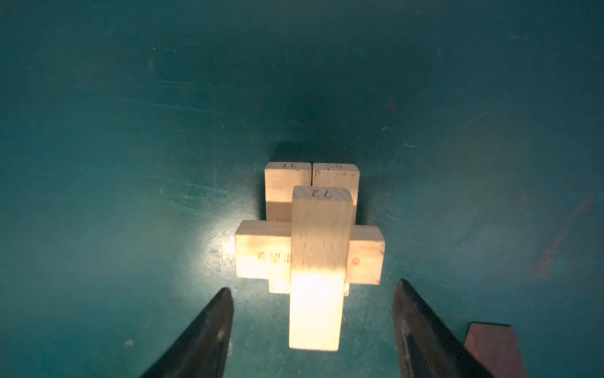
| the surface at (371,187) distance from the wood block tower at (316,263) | 57 millimetres |
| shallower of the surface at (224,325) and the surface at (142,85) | the surface at (224,325) |
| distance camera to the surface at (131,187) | 134 millimetres |
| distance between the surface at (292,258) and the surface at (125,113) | 118 millimetres |
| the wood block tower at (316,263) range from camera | 96 millimetres |
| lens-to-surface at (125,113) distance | 119 millimetres |
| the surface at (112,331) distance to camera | 175 millimetres |
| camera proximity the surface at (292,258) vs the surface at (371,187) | the surface at (292,258) |
